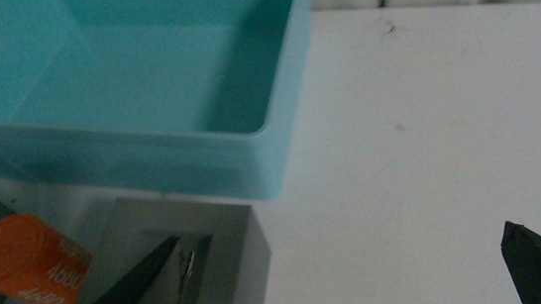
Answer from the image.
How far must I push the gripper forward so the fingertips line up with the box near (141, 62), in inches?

Still 13.9in.

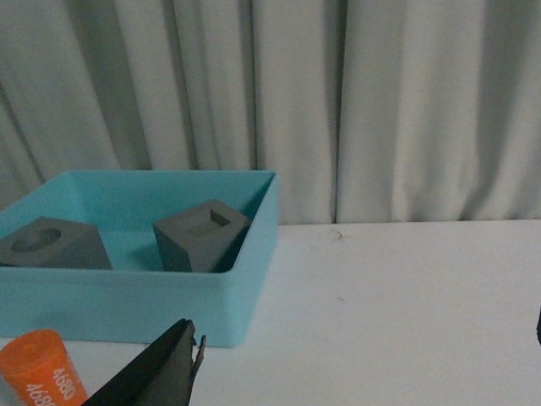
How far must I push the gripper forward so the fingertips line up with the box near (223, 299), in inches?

Still 9.4in.

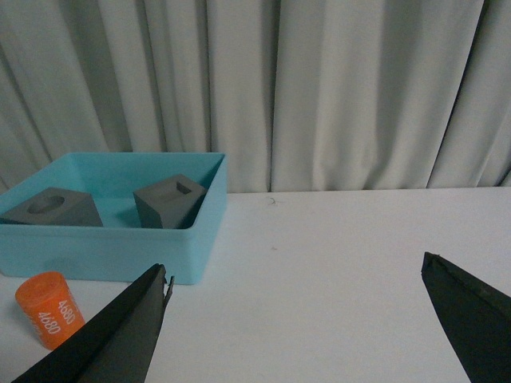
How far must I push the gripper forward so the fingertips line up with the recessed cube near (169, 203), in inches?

Still 13.1in.

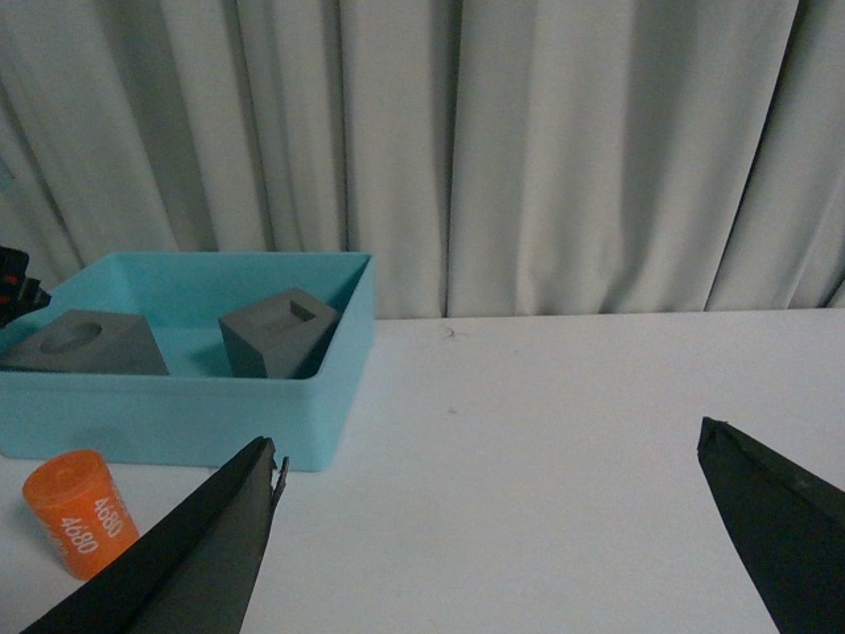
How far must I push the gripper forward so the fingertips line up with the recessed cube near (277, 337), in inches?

Still 13.0in.

